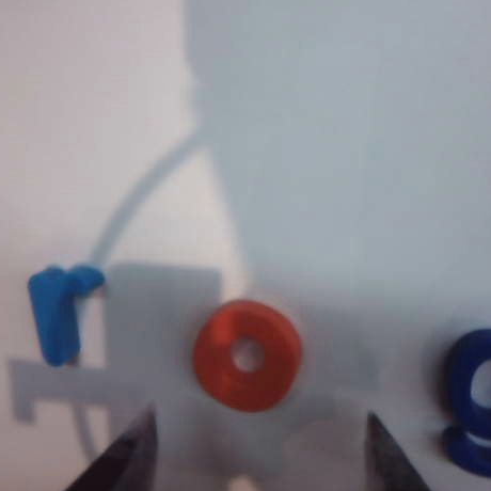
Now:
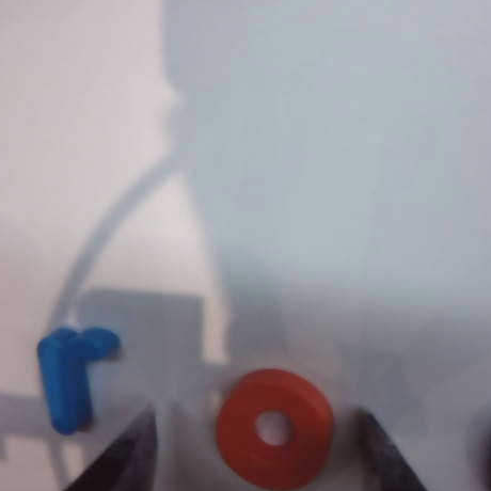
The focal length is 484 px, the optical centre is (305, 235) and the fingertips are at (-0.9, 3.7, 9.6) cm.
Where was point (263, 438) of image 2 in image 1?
[237, 363]
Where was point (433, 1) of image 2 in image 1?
out of view
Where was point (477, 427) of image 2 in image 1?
[430, 349]
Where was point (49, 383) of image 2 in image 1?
[39, 317]
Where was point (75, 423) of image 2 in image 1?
[66, 354]
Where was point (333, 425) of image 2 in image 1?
[300, 354]
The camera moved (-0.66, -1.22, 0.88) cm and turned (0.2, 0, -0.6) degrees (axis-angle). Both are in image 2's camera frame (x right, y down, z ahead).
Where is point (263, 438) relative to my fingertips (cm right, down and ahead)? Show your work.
In image 1: (237, 363)
Lens distortion: small
With the camera's turn undone = (237, 363) rotated by (-0.2, 0, 0.6) degrees = (236, 364)
Parallax in y = 364 − 438 = -74 px
Pixels from centre = 364 − 235 = 129 px
Depth = (focal length × move down − pixels from centre × move ahead) ÷ parallax = (484 × (-1.22) − 129 × 0.88) ÷ (-74) = (-590.48 − 113.52) ÷ (-74) = -704 ÷ (-74) = 9.5 cm
Right of the camera = (x − centre x) × depth ÷ focal length = (263 − 305) × 9.5 ÷ 484 = -0.8 cm
Down from the camera = (y − centre y) × depth ÷ focal length = (438 − 235) × 9.5 ÷ 484 = 4.0 cm
Offset = (right, down, depth) − fingertips = (-0.8, 4.0, 9.5) − (-0.9, 3.7, 9.6) = (0.1, 0.3, -0.1) cm
Between the fingers? yes
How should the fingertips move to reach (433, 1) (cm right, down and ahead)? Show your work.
In image 1: out of view, so can't triangulate
Depth ≈ 8.1 cm
Right of the camera = (x − centre x) × depth ÷ focal length = (433 − 305) × 8.1 ÷ 484 = 2.1 cm
Down from the camera = (y − centre y) × depth ÷ focal length = (1 − 235) × 8.1 ÷ 484 = -3.9 cm
Offset = (right, down, depth) − fingertips = (2.1, -3.9, 8.1) − (-0.9, 3.7, 9.6) = (3.0, -7.6, -1.5) cm
Between the fingers? no
